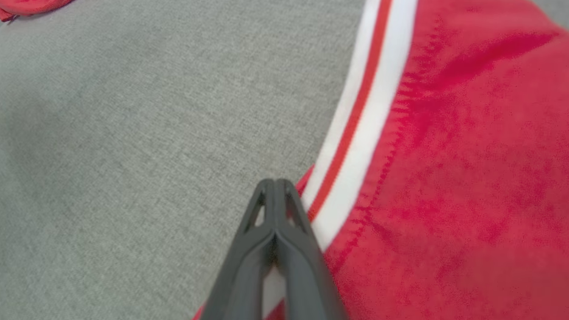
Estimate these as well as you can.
Work out how far point 33,205 is from the camera's viewpoint. 158 mm
What's the distance between point 31,103 and point 136,237? 156 mm
Camera distance of point 131,201? 138 mm
Need depth of point 78,277 from the camera. 128 mm
Compare the depth of point 31,103 and point 136,237. Which is farther? Point 31,103
